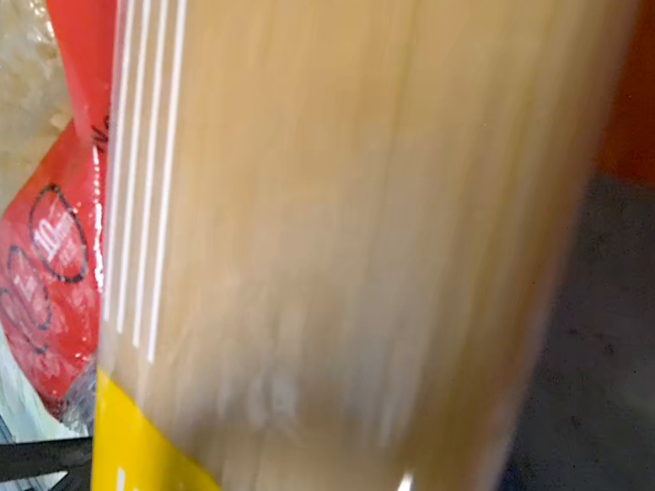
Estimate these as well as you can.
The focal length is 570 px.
1. Guess how far the surface at (x=115, y=389) is from the lens. Answer in a sentence.
From the viewpoint of this photo, the surface at (x=115, y=389) is 9.3 centimetres away.
2. Which has more distance from the camera: the surface at (x=163, y=59) or the surface at (x=30, y=223)? Answer in a sentence.
Between the surface at (x=30, y=223) and the surface at (x=163, y=59), the object deeper in the scene is the surface at (x=30, y=223).
3. For this image, determine the depth of the surface at (x=182, y=176). Answer in a sentence.
Measured from the camera, the surface at (x=182, y=176) is 8.1 centimetres away.
4. Where along the depth axis is the surface at (x=252, y=108), counting from the camera? Answer in a sentence.
The camera sees the surface at (x=252, y=108) at a depth of 7.2 centimetres.
5. the depth at the surface at (x=228, y=259)? Answer in a sentence.
The estimated depth of the surface at (x=228, y=259) from the camera is 7.6 centimetres.
6. Depth estimate for the surface at (x=120, y=450), please. Answer in a sentence.
The image puts the surface at (x=120, y=450) at a depth of 9.3 centimetres.
